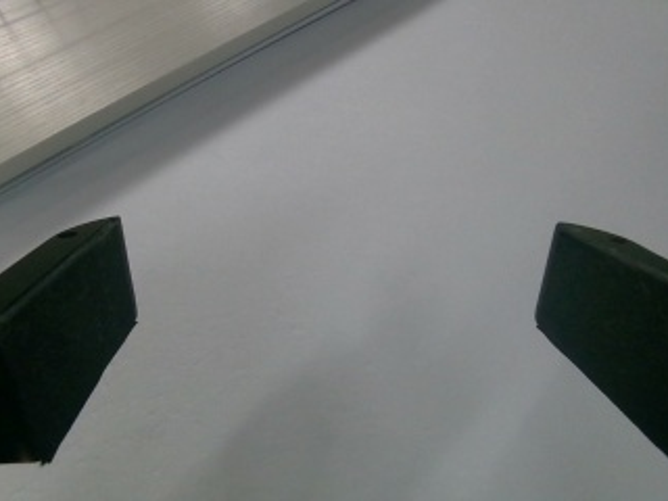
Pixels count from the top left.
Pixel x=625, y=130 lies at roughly 23.3 centimetres from the camera.
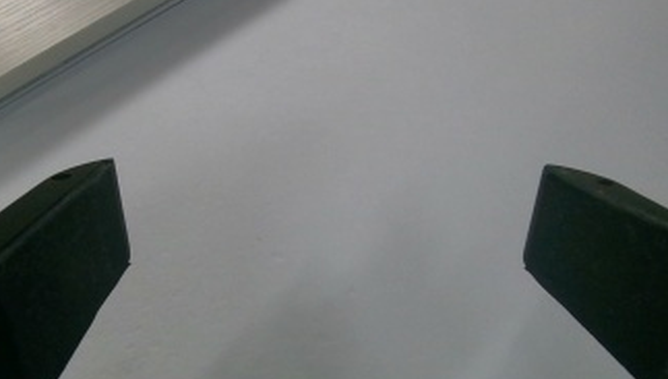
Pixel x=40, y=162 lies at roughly 17.6 centimetres from the camera.
